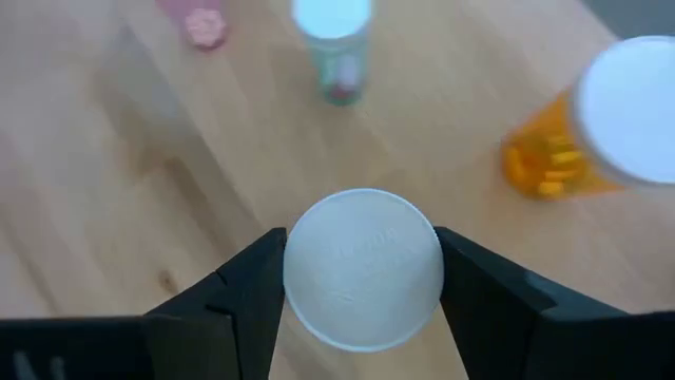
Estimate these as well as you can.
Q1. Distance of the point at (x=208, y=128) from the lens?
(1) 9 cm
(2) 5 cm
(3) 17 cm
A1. 3

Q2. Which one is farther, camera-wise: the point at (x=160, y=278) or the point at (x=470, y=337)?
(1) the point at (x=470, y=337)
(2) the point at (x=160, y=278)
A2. 2

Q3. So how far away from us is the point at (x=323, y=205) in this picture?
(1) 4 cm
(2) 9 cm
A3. 2

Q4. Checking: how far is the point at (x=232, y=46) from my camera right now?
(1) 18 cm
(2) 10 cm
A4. 1

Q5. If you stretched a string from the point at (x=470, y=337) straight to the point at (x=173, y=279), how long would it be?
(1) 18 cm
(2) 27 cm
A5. 1

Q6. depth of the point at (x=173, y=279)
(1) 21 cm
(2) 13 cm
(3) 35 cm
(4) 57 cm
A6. 1

